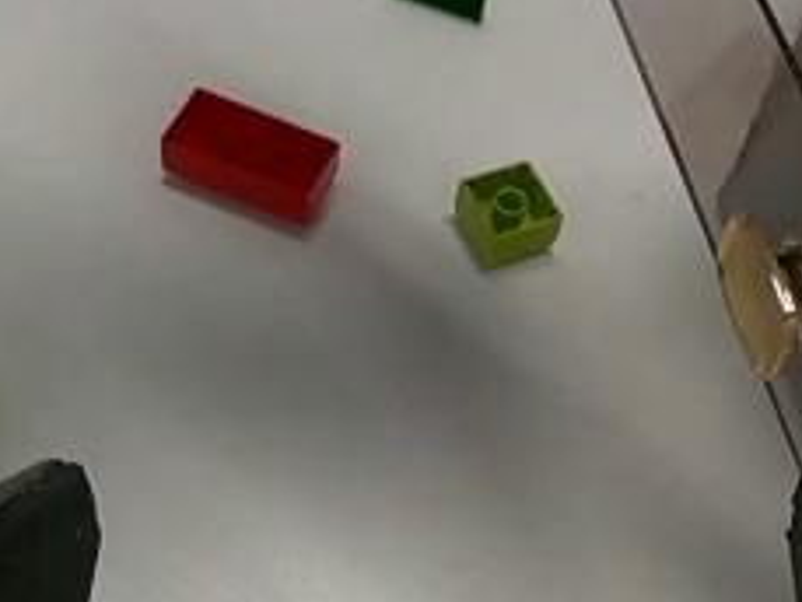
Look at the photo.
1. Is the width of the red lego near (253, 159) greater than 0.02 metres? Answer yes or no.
Yes.
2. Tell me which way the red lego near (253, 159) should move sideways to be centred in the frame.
Right.
